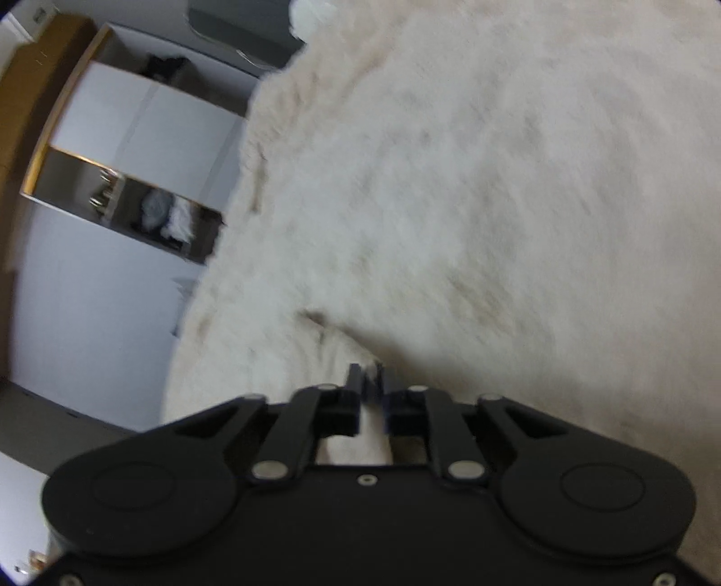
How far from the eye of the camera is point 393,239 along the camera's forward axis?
217mm

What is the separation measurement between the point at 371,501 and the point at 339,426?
4.5 centimetres

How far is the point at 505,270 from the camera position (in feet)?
0.45

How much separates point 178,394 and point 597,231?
3.919 feet

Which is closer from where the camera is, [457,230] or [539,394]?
[539,394]

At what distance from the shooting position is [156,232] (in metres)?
1.81

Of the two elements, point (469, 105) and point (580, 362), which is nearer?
point (580, 362)

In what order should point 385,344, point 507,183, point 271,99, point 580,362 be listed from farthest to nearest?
point 271,99 > point 385,344 > point 507,183 > point 580,362

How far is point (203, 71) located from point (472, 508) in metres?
2.46

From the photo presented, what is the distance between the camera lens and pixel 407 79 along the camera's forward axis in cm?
28.2

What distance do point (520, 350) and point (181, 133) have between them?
2118mm

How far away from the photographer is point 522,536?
0.126 feet

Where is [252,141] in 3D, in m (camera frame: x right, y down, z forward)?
(-0.391, -0.526, 0.982)

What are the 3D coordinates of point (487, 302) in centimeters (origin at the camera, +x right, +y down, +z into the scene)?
(5.2, 0.2, 14.1)

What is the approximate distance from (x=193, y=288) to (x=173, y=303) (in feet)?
0.66

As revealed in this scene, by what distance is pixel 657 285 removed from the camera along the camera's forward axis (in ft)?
0.26

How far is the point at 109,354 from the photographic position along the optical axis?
6.341 feet

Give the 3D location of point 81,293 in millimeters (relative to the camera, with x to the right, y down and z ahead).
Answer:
(-2042, -38, 1722)

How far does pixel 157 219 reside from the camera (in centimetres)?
177.4

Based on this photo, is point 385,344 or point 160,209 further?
point 160,209

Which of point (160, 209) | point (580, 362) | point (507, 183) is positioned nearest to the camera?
point (580, 362)

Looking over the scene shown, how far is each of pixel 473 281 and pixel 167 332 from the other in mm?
2435

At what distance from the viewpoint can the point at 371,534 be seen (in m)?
0.04
